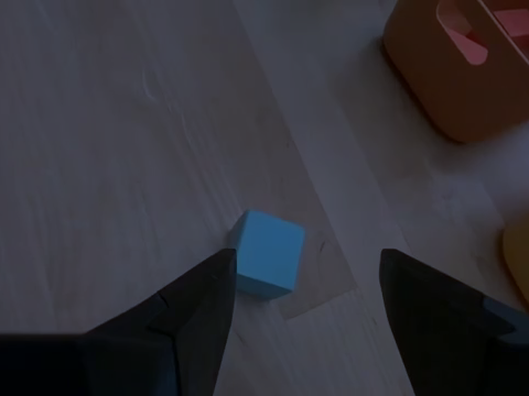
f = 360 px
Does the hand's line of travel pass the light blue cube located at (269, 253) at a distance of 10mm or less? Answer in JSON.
{"value": false}
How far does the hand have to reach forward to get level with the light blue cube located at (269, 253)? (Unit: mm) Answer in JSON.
{"value_mm": 42}
